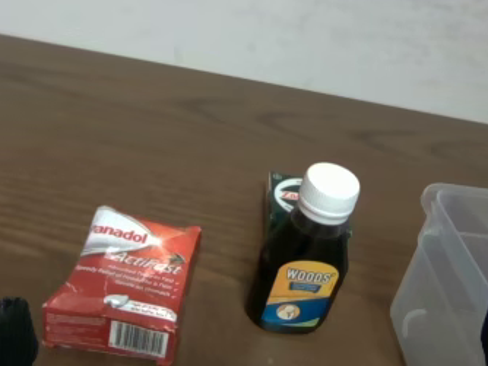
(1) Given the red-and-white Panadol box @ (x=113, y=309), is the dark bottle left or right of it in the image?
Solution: Right
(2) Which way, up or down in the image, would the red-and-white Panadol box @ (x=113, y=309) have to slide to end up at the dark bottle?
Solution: Up
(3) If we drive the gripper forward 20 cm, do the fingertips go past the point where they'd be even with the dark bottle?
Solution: Yes
